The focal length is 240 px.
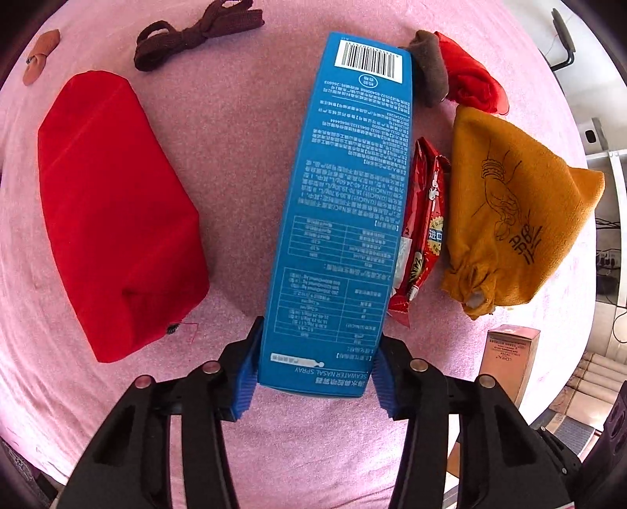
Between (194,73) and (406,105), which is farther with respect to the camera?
(194,73)

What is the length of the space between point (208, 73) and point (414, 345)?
227 millimetres

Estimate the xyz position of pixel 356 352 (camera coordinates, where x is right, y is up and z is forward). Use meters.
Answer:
(0.017, -0.036, 0.089)

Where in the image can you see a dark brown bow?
[192, 31]

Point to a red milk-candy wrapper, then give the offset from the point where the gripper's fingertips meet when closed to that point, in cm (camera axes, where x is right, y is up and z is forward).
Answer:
(423, 234), offset (6.0, 5.0, -0.9)

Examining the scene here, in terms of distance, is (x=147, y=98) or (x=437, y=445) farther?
(x=147, y=98)

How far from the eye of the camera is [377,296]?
8.7 cm

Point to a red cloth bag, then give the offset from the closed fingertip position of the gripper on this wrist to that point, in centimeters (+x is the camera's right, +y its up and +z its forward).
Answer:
[114,211], offset (-10.7, 6.2, -3.6)

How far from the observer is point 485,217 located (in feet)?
0.38

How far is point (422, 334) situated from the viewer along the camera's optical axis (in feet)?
0.45

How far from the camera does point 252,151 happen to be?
4.80 inches

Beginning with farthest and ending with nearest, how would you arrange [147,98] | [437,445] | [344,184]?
[147,98] > [344,184] > [437,445]

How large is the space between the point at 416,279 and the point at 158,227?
0.14 m

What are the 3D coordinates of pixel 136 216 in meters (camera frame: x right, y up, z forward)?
(-0.095, 0.024, 0.102)

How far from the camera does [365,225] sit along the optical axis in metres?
0.09

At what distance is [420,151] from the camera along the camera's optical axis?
12.0 centimetres

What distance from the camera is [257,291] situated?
124 millimetres

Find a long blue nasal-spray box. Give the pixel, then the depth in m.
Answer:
[345,204], 0.085 m

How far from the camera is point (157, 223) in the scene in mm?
107

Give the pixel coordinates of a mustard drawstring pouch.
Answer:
(517, 211)

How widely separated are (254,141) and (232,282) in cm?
7.9

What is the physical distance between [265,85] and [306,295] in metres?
0.13
